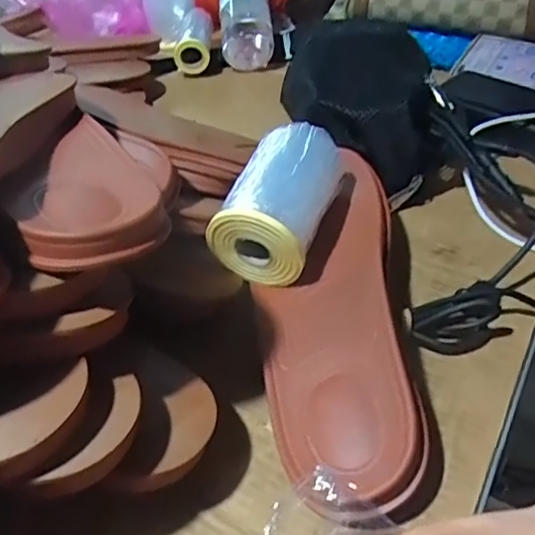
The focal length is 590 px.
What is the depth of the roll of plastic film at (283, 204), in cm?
42.2
